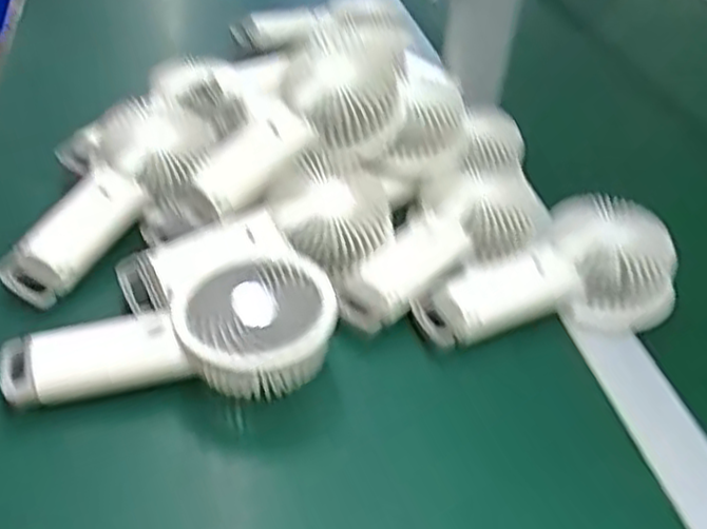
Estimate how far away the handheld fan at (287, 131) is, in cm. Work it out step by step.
Edges: (185, 195), (404, 105)
True size ≈ 16.6 cm
Size in the image = √((404 − 185)² + (195 − 105)²) = 237 px
Focal length ≈ 780 px
Depth = focal length × true size / size in the image = 780 × 16.6 / 237 = 54.6 cm
